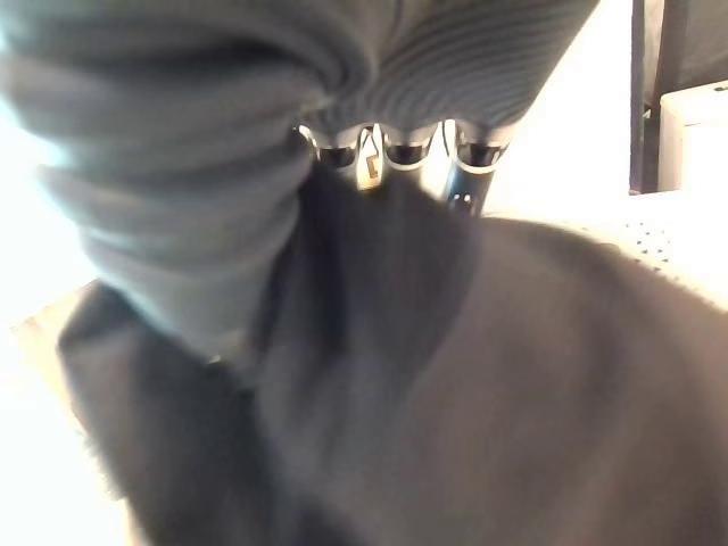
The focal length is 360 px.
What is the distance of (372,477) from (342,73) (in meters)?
0.080

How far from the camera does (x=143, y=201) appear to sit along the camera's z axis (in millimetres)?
62

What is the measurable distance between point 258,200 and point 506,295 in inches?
2.41

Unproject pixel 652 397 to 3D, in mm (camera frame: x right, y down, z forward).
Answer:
(70, 24, 82)

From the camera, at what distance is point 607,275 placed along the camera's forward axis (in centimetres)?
8.9

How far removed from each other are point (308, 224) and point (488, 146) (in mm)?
68

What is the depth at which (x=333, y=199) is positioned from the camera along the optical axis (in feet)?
0.278

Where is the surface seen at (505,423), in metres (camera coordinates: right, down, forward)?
(0.035, 0.029, 0.080)

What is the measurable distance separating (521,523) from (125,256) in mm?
96

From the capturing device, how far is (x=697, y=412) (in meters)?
0.080

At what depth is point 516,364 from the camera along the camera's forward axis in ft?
0.276

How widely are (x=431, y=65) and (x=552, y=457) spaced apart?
8.7 centimetres

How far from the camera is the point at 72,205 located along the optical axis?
0.209 ft

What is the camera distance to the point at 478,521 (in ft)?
0.243

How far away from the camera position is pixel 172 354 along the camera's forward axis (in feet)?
0.279

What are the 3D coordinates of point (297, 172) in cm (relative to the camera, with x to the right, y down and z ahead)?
(-1.0, -2.4, 7.3)

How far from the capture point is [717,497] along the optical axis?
0.242ft

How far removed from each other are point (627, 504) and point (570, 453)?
15 mm
